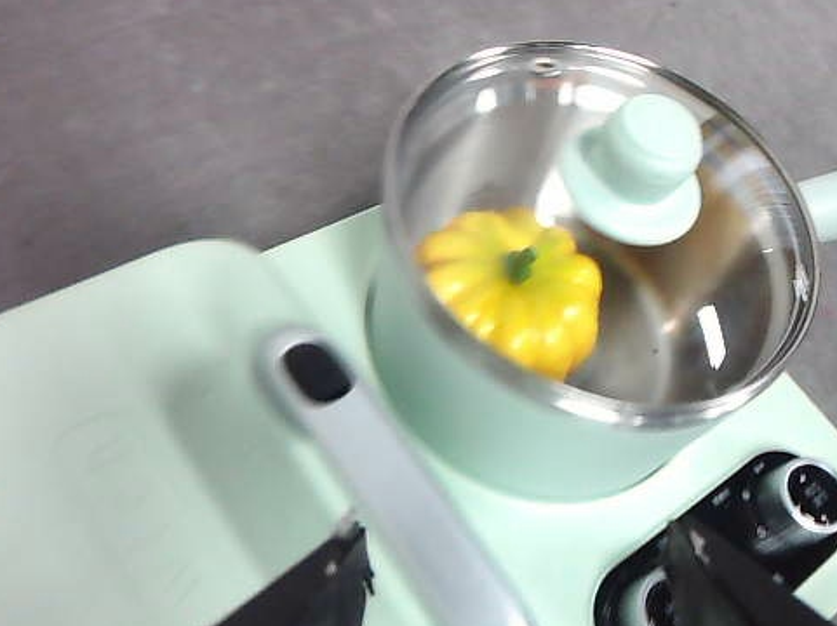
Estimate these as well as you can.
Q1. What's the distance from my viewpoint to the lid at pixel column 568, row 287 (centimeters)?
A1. 31.0 centimeters

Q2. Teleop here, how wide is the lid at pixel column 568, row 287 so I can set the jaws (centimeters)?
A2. 15.3 centimeters

